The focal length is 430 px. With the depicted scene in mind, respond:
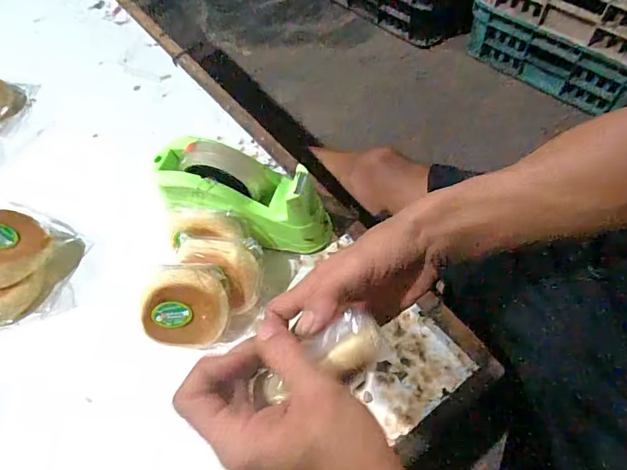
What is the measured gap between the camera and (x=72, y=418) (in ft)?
1.475

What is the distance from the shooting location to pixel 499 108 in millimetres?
1051

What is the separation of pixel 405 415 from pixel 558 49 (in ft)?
2.624

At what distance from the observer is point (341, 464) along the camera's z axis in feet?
0.706

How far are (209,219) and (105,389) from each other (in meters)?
0.207

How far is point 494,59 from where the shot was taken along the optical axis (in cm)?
96.7

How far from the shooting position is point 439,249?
30.5 centimetres

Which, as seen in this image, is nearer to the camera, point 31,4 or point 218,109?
point 218,109

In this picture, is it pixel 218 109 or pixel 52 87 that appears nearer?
pixel 218 109

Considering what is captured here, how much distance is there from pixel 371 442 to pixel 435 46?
1023 mm

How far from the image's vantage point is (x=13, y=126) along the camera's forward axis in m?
0.663

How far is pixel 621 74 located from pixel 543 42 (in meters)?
0.158

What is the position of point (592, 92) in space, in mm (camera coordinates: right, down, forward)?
(573, -293, 871)

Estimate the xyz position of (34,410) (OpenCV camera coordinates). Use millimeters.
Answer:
(-291, 184, 461)

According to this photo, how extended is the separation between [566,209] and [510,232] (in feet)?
0.142

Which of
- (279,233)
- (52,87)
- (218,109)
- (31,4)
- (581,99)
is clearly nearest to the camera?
(279,233)

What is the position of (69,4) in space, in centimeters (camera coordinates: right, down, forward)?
(-44.1, -41.7, 79.5)

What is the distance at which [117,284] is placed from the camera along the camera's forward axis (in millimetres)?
502

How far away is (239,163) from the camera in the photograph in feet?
1.533

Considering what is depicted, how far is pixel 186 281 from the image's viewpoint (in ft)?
1.428

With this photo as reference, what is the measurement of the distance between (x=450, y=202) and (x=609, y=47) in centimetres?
73.0

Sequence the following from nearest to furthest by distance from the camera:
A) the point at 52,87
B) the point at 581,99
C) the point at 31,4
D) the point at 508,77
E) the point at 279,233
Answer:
the point at 279,233 < the point at 52,87 < the point at 31,4 < the point at 581,99 < the point at 508,77
